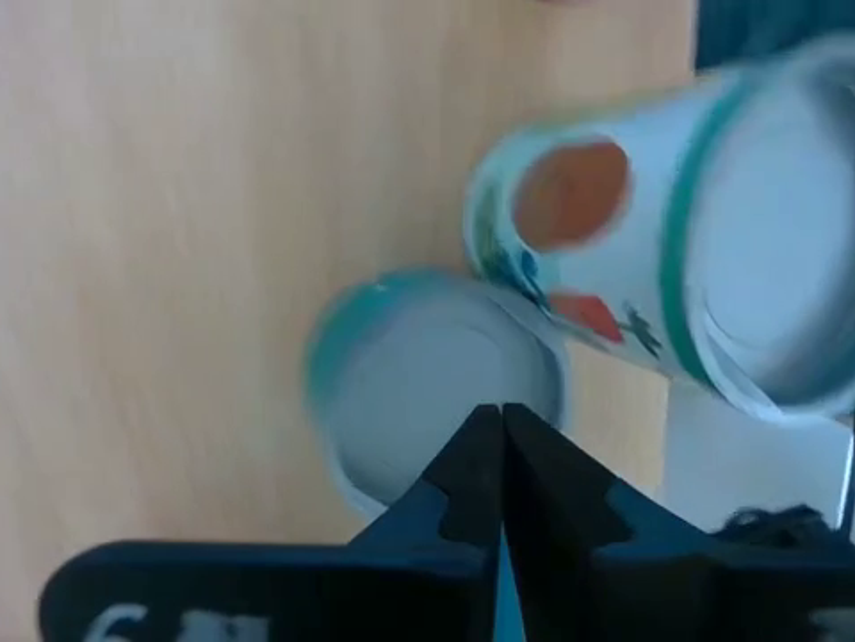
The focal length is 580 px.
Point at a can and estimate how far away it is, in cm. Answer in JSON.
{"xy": [715, 222], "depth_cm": 8.9}
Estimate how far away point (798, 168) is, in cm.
9.7
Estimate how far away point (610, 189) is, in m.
0.103
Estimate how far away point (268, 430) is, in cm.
15.2
